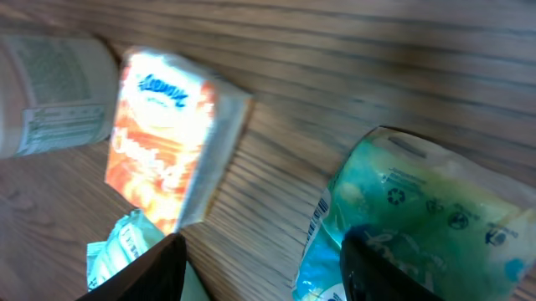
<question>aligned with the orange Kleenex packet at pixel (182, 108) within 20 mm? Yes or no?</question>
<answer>No.</answer>
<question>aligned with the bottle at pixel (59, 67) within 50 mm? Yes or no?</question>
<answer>No.</answer>
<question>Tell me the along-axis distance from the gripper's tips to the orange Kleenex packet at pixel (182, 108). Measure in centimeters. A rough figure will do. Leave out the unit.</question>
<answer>3</answer>
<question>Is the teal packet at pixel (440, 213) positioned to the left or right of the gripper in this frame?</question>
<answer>right</answer>
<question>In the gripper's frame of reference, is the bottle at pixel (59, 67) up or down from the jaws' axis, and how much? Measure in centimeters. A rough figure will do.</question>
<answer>up 5</answer>
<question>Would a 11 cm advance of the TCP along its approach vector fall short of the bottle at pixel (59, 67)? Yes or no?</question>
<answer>No.</answer>
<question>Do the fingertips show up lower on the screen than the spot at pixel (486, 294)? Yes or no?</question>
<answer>No.</answer>
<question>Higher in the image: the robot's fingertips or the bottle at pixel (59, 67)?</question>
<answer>The bottle at pixel (59, 67).</answer>
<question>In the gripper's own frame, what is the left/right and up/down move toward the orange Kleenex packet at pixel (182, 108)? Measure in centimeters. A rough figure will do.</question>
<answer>left 3, up 4</answer>
